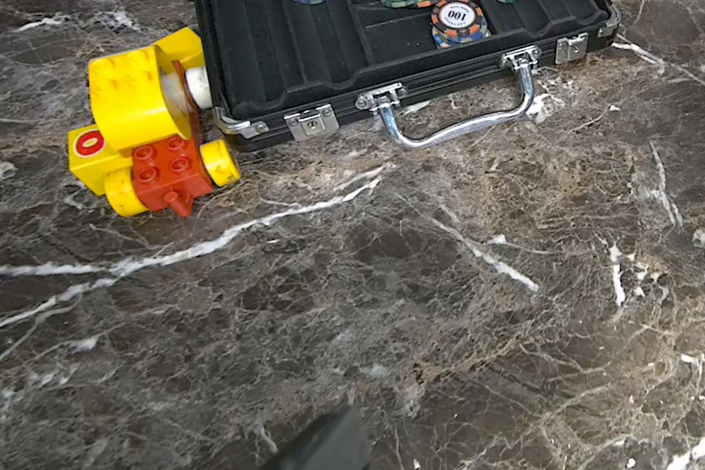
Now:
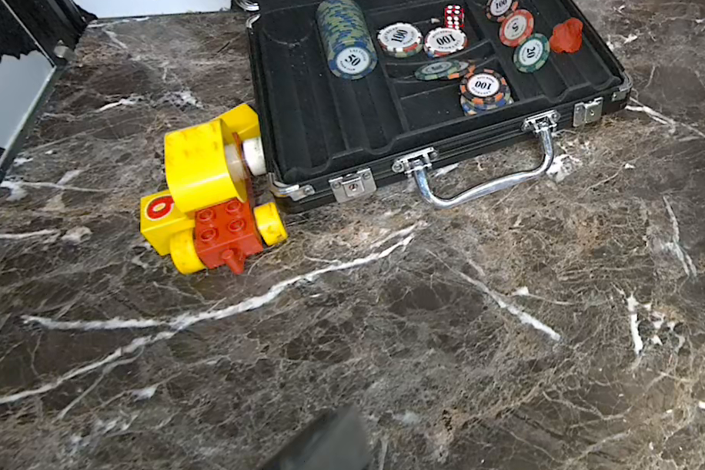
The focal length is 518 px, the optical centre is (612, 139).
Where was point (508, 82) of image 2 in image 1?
[484, 13]
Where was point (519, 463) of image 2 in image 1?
[494, 417]
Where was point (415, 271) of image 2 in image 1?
[383, 216]
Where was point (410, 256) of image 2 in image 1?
[378, 200]
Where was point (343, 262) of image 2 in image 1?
[303, 205]
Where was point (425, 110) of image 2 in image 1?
[392, 41]
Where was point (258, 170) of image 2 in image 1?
[205, 103]
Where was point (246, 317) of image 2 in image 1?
[196, 264]
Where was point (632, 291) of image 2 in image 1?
[615, 241]
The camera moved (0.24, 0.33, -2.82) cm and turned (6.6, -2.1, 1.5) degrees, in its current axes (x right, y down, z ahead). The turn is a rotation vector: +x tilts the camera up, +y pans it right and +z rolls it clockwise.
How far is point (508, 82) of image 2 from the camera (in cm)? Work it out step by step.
Match in image 1: (484, 13)
Lens distortion: small, but non-square pixels can throw off triangulation
Depth ≈ 47.4 cm
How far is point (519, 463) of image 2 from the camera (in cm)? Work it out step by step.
Match in image 1: (494, 417)
Lens distortion: small, but non-square pixels can throw off triangulation
Depth ≈ 30.0 cm
